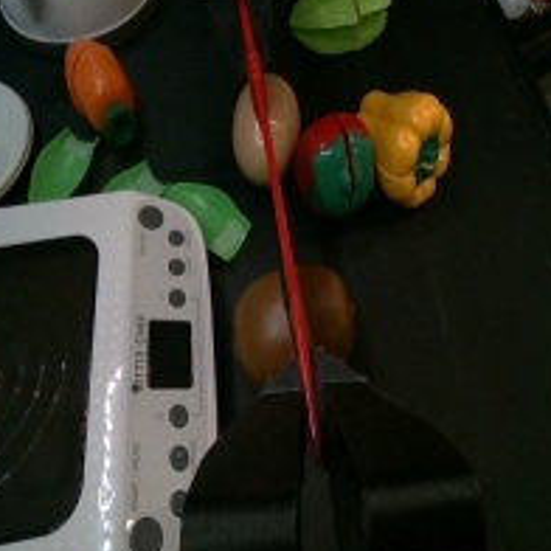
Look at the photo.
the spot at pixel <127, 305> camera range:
20.9 cm.
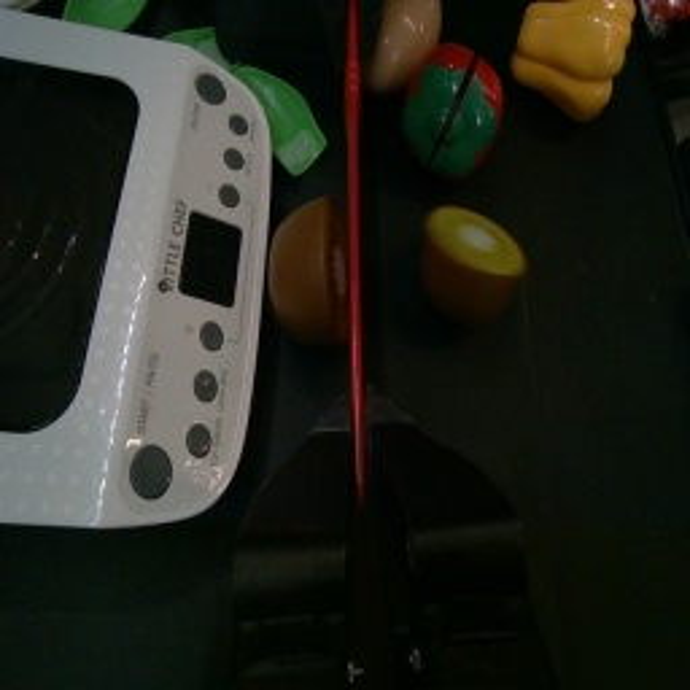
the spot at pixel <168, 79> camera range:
16.9 cm.
